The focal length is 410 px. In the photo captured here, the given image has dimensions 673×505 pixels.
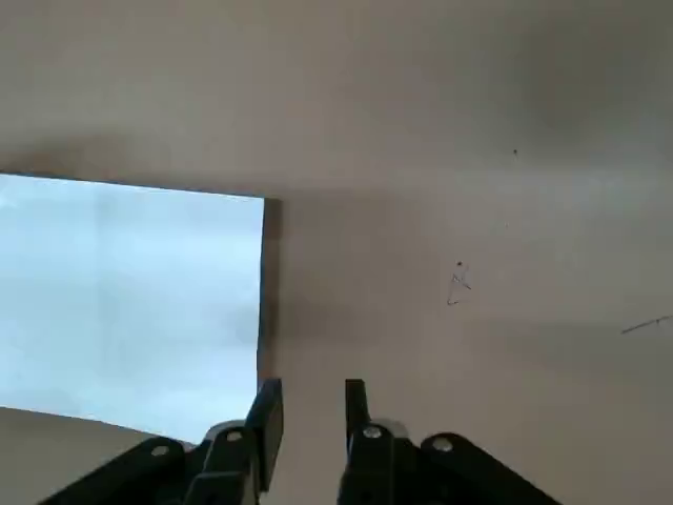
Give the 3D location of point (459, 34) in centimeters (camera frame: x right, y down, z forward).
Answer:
(7.7, -14.1, 25.8)

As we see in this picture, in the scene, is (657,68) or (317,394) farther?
(317,394)

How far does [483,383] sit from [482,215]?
122 mm

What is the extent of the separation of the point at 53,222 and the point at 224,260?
0.149 metres

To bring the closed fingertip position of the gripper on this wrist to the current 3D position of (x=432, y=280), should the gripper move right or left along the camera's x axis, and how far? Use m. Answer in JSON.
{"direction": "right", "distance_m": 0.075}

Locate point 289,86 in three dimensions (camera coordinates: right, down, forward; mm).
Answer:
(-33, -116, 281)

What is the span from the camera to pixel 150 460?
3.84 inches

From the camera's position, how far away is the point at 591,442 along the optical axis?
0.948 ft

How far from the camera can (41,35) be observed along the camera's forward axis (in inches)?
11.95

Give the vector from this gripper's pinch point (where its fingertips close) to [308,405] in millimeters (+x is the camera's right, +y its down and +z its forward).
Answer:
(-15, 65, 165)

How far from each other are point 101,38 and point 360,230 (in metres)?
0.237

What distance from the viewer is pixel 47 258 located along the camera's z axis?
334 millimetres

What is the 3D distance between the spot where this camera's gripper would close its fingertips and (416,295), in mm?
153

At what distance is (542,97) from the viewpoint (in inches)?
10.11

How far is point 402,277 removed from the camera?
291 mm

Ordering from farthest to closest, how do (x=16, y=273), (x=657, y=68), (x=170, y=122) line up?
1. (x=16, y=273)
2. (x=170, y=122)
3. (x=657, y=68)

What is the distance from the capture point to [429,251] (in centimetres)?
28.5

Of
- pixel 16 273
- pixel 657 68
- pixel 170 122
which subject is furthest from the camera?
pixel 16 273

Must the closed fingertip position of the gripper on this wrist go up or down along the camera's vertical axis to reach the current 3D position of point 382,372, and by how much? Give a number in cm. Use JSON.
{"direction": "down", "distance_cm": 3.5}

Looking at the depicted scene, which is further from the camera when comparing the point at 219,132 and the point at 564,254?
the point at 219,132

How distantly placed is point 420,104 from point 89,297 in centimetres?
29.9

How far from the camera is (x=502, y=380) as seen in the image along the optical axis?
0.958 ft

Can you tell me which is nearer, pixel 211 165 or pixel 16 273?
pixel 211 165

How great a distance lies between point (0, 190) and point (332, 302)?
11.25 inches

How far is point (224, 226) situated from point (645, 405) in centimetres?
32.2

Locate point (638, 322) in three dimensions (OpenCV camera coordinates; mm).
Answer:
(202, 46, 270)

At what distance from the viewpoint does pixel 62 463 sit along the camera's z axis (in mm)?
372
